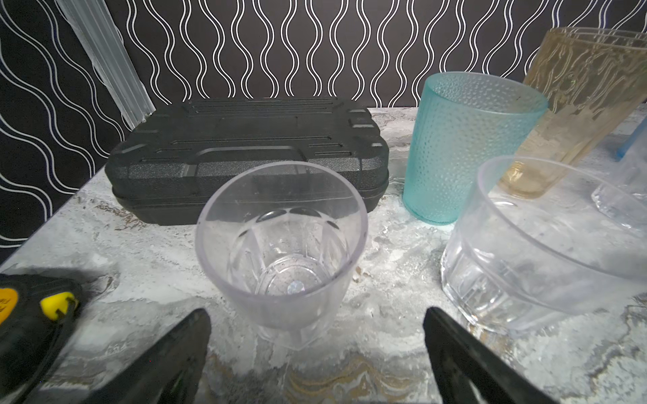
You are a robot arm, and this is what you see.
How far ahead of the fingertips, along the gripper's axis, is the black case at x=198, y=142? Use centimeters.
13.8 centimeters
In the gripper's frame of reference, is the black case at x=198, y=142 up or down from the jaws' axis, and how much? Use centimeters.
up 3.3 centimeters
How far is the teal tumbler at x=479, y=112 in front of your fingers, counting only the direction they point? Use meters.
0.085 meters
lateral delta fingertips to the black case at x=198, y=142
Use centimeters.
left 10.7 centimeters
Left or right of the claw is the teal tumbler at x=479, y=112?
right
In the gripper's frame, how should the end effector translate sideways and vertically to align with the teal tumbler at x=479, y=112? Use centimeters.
right 10.1 centimeters and up 6.5 centimeters
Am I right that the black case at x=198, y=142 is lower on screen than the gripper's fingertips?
no
